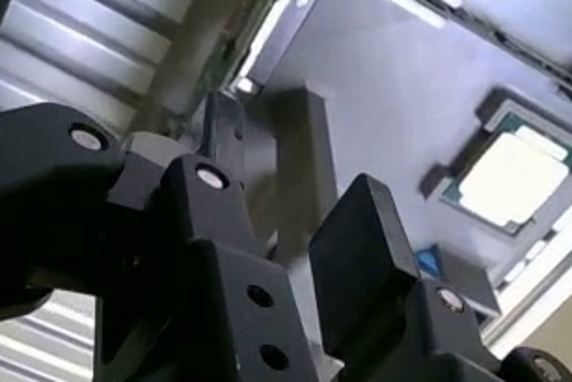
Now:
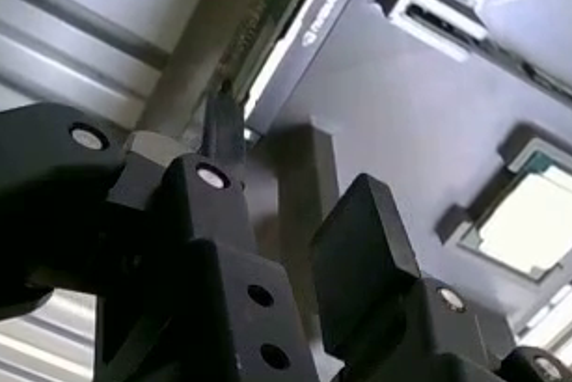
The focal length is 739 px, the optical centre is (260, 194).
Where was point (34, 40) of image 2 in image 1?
[56, 11]
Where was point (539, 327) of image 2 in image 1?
[516, 281]
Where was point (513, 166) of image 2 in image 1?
[489, 126]
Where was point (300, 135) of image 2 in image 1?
[296, 98]
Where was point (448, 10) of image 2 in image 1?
out of view
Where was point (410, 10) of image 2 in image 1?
out of view
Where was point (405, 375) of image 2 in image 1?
on the gripper
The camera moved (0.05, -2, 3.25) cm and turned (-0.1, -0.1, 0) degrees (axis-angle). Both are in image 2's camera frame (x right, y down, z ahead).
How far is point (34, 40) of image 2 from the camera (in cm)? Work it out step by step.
In image 1: (56, 11)
Lens distortion: small
Corrected for the turn = (56, 11) rotated by (0.1, 0.1, 0) degrees = (57, 10)
Shift in y = 10 - 40 = -30 px
Pixels from centre = 10 - 194 = -184 px
Depth = (focal length * move down - pixels from centre * move ahead) / shift = (739 * (-2) - (-184) * 3.25) / (-30) = (-1478 - (-598)) / (-30) = -880 / (-30) = 29.3 cm
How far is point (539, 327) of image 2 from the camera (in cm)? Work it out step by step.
In image 1: (516, 281)
Lens distortion: small
Corrected for the turn = (516, 281) rotated by (0.1, 0.1, 0) degrees = (517, 280)
Shift in y = 280 - 327 = -47 px
Pixels from centre = 280 - 194 = 86 px
Depth = (focal length * move down - pixels from centre * move ahead) / shift = (739 * (-2) - 86 * 3.25) / (-47) = (-1478 - 279.5) / (-47) = -1757.5 / (-47) = 37.4 cm
